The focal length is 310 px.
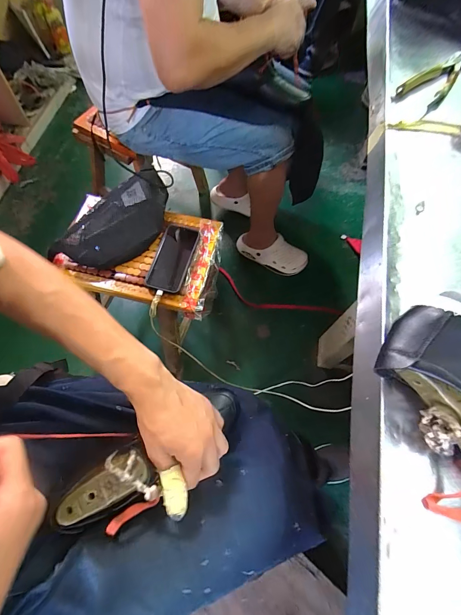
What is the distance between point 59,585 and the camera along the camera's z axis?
296mm

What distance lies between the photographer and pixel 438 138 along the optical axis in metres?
0.540

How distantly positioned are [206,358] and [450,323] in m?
0.857

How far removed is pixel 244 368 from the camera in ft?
3.607

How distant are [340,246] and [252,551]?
112.6cm

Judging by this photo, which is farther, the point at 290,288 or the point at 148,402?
the point at 290,288

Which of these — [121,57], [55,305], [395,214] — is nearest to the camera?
[55,305]

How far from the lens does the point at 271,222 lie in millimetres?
1086

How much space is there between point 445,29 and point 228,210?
0.786 meters

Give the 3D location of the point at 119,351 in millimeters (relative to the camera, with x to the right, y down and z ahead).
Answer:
(-128, 49, 330)

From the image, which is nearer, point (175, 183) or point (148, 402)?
point (148, 402)

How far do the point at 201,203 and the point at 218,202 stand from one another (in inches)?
6.54

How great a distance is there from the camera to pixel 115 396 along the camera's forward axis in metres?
0.434

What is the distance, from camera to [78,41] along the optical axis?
2.728ft

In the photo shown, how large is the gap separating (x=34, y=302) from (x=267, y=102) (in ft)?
2.463

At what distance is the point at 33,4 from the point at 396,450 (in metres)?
2.318

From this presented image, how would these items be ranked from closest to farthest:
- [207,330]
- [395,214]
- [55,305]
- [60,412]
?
[55,305]
[60,412]
[395,214]
[207,330]

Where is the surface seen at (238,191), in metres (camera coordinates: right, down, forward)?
(0.015, -0.443, 1.206)

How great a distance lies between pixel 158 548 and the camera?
332 mm

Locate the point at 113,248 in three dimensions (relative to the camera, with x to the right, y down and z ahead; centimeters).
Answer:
(-26.5, -12.8, 65.2)

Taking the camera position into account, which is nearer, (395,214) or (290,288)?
(395,214)

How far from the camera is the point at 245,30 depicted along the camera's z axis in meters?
0.595

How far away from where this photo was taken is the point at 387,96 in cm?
57.7
